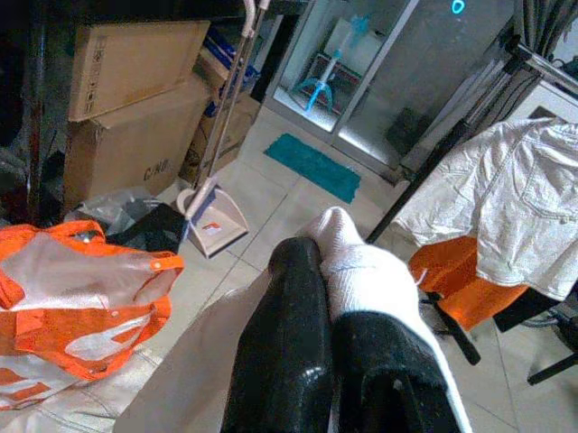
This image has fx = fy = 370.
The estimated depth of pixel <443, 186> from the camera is 1.04 m.
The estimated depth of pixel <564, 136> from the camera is 0.88 m.
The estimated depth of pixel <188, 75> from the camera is 1.10 m.
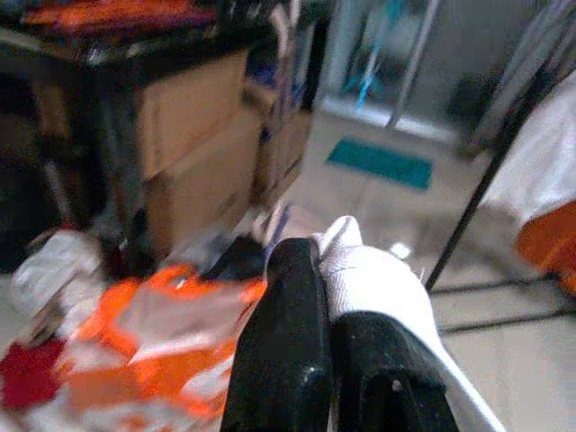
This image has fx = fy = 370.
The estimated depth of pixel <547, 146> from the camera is 0.90 m.
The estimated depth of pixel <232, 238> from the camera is 1.12 m.
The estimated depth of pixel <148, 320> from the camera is 0.71 m.
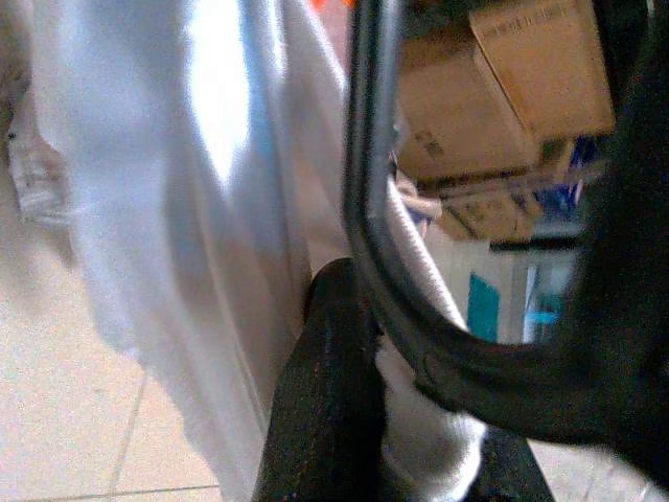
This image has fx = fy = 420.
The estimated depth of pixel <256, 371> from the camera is 0.08 m.
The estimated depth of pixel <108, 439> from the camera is 0.69 m.
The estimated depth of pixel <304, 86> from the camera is 0.08 m.
